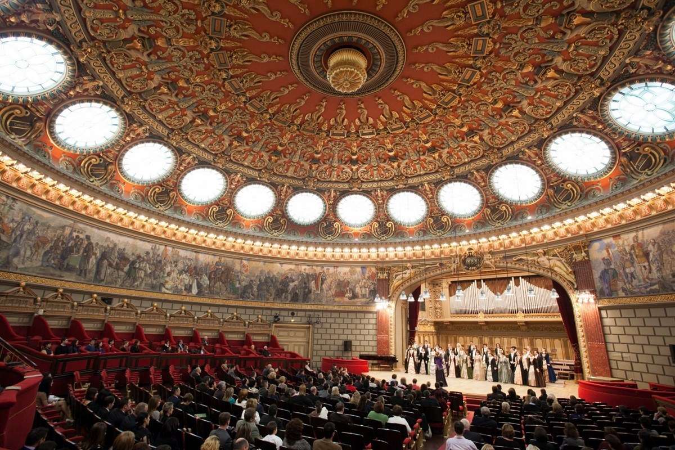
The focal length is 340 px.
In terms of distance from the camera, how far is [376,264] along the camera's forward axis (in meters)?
24.4

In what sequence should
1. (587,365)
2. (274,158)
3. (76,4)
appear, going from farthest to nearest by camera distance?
(274,158) → (587,365) → (76,4)

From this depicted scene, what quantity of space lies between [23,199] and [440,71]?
60.6ft

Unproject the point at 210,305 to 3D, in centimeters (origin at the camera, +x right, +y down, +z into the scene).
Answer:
(-800, 507, 2156)

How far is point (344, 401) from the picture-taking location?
9.30m

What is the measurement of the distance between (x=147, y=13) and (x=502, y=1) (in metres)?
12.2

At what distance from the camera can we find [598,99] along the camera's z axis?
14.7m

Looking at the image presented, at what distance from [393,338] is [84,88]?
2133 cm

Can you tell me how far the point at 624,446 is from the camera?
5.38 m

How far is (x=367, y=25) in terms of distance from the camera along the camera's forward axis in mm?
13195

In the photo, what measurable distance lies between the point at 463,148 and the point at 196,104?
14.6 metres

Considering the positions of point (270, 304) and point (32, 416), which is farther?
point (270, 304)

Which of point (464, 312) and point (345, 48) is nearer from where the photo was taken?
point (345, 48)

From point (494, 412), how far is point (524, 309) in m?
18.3

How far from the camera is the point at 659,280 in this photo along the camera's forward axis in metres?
14.4

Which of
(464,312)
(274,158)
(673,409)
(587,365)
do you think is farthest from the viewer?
(464,312)

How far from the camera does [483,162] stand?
20.3 m

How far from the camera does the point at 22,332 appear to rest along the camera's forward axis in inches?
520

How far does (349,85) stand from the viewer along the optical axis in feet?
47.0

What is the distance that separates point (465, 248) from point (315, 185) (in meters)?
10.8

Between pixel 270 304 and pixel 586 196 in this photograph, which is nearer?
pixel 586 196

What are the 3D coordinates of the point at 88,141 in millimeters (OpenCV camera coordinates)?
(-12297, -4118, 16922)

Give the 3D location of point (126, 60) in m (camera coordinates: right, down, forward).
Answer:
(-8.47, -6.60, 13.77)
